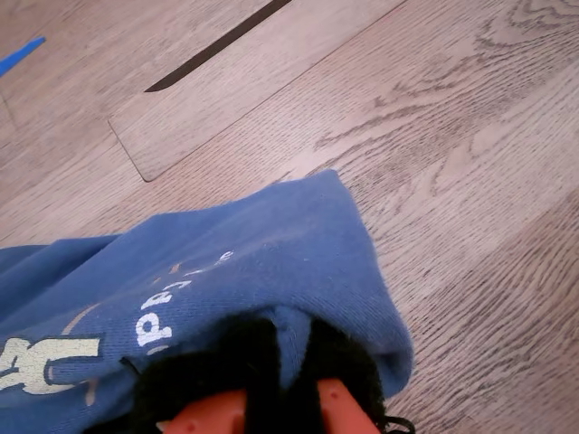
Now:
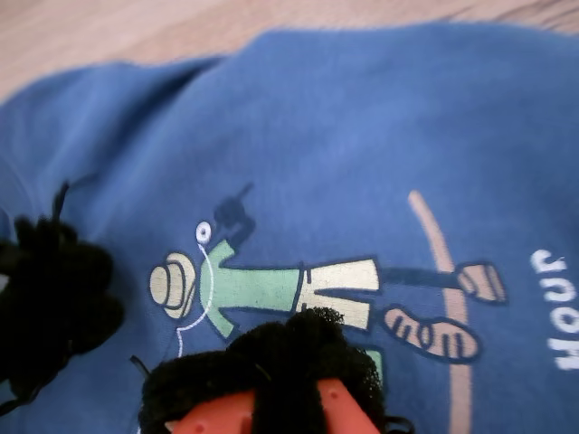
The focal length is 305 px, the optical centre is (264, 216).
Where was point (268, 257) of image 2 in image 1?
hidden
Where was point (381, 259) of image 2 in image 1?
hidden
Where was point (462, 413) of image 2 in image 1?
out of view
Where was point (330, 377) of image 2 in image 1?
on the gripper
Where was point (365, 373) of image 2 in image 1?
on the gripper
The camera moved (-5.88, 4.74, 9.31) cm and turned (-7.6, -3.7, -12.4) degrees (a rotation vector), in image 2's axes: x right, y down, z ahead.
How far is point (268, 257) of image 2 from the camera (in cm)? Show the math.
Same point in image 1: hidden, so can't triangulate
Depth by eye ≈ 14.2 cm
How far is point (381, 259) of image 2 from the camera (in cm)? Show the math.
Same point in image 1: hidden, so can't triangulate
Depth by eye ≈ 13.1 cm
